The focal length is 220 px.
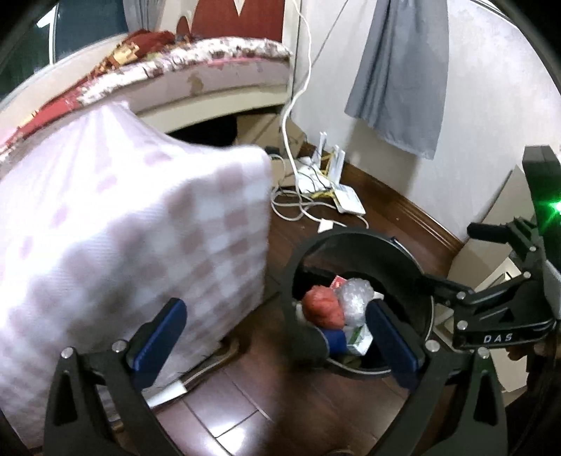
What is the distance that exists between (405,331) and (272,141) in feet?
3.126

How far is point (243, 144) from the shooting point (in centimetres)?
86.6

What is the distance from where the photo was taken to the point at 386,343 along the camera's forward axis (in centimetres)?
8.2

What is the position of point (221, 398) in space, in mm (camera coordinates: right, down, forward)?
(-108, 327, 344)

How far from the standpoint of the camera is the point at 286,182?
0.772 metres

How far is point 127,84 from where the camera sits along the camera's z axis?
1.178ft

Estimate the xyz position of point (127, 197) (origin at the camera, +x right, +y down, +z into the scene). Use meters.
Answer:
(-0.065, -0.019, 0.079)

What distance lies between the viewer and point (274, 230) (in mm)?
657

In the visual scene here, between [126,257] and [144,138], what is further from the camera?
[144,138]

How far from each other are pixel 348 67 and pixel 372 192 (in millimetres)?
508

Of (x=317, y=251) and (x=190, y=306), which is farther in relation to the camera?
(x=317, y=251)

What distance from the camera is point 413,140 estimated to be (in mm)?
419

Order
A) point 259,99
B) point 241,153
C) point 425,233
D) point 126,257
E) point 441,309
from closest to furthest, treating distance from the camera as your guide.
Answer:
point 126,257
point 241,153
point 441,309
point 425,233
point 259,99

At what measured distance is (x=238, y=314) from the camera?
0.233 m

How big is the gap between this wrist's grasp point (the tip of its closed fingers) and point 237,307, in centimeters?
9.8

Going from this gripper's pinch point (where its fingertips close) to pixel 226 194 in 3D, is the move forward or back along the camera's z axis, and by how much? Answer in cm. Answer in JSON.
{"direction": "back", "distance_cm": 2.1}

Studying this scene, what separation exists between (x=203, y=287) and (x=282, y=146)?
2.725 feet

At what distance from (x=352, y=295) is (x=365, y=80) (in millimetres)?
552

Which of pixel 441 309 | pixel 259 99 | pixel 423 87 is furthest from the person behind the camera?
pixel 259 99

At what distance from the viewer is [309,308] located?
12.58 inches

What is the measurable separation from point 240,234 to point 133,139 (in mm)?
106

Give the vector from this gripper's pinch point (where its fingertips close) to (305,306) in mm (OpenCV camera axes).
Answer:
(51, 70, 194)

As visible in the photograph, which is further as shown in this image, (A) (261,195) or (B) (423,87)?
(B) (423,87)

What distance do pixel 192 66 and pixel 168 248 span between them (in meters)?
0.673

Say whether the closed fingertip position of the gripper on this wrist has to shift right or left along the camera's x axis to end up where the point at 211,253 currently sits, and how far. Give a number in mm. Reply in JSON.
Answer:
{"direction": "left", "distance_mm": 39}

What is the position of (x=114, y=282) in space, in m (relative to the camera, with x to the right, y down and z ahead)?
(-0.078, 0.021, 0.083)

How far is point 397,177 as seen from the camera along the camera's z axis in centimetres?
68.5
